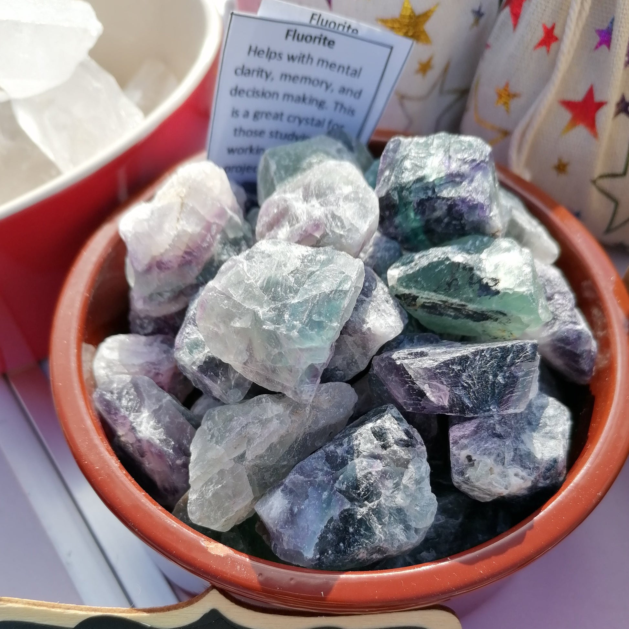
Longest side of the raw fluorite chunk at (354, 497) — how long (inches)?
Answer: 1.6
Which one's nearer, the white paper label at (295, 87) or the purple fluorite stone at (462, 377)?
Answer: purple fluorite stone
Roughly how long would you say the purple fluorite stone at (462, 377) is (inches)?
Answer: 1.5
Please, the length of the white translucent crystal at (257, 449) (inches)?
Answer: 1.8
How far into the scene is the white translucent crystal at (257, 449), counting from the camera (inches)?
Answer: 8.5
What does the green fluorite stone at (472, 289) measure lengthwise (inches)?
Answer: 1.5
